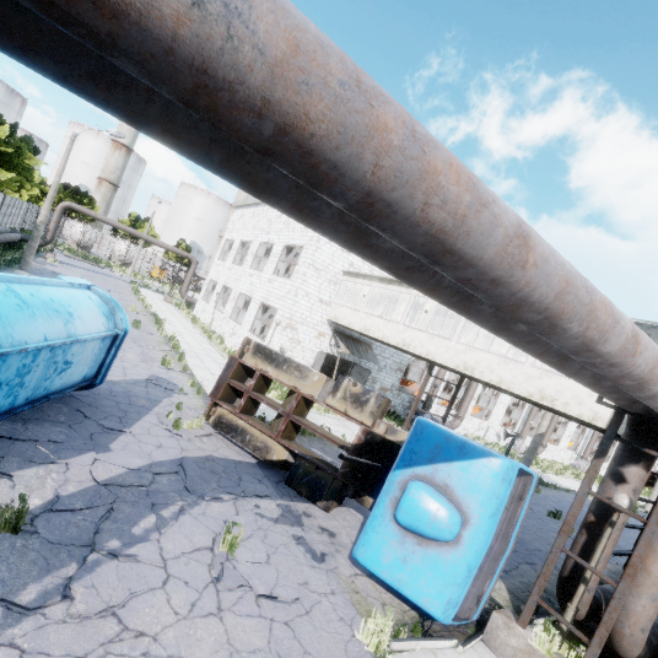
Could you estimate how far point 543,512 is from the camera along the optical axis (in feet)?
59.9

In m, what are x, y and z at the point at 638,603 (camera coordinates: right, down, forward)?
(5.08, 4.51, 6.35)

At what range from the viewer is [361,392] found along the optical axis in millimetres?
9974

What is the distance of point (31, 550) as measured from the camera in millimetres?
4913

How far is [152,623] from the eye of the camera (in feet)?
15.2

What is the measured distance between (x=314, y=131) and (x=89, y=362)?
30.2ft

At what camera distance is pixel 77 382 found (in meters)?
8.90

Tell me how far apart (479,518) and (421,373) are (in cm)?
4971

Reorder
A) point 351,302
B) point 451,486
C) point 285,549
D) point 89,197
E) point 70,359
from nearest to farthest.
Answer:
1. point 451,486
2. point 285,549
3. point 70,359
4. point 351,302
5. point 89,197

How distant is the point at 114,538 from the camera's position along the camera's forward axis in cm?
572

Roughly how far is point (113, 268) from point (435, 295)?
5608 cm

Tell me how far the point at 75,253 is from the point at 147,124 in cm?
5710

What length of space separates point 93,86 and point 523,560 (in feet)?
46.8

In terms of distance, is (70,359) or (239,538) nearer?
(239,538)

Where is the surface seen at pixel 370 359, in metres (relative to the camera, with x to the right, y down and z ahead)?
(2.53, 1.90, 24.24)

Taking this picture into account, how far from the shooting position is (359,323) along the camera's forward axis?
68.6 feet

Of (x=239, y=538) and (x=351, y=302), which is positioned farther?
(x=351, y=302)

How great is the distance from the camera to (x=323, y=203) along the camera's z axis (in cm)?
276

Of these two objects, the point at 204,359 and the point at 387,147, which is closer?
the point at 387,147

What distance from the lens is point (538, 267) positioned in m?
2.68

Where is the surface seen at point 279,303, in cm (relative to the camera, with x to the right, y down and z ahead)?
(-295, -145, 2326)

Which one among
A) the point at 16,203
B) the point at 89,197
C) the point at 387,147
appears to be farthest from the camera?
the point at 89,197

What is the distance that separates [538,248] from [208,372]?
56.1 feet
